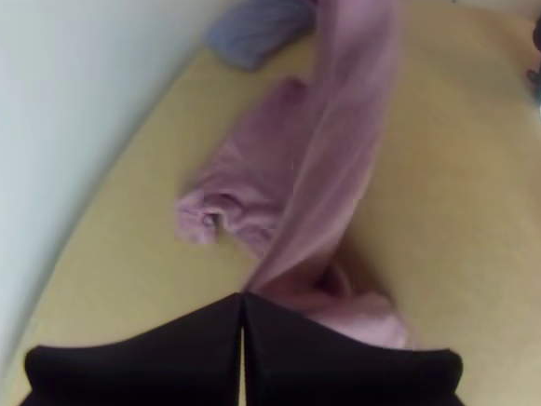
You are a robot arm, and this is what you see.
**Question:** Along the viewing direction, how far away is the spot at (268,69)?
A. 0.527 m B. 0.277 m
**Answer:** A. 0.527 m

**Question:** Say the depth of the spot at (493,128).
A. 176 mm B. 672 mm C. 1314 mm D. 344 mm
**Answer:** D. 344 mm

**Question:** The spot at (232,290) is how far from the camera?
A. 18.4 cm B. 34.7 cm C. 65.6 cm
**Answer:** B. 34.7 cm

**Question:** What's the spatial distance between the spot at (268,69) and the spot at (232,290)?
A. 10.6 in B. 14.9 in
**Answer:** B. 14.9 in

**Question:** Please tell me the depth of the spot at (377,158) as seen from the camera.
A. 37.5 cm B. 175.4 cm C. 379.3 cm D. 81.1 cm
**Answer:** A. 37.5 cm

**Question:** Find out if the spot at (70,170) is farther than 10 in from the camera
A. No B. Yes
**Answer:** B. Yes

